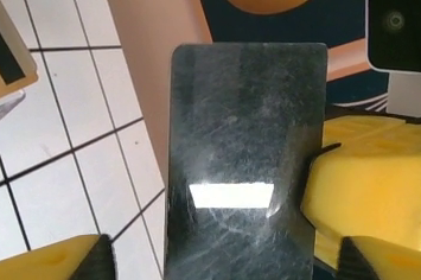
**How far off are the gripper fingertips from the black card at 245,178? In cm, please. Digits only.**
2.4

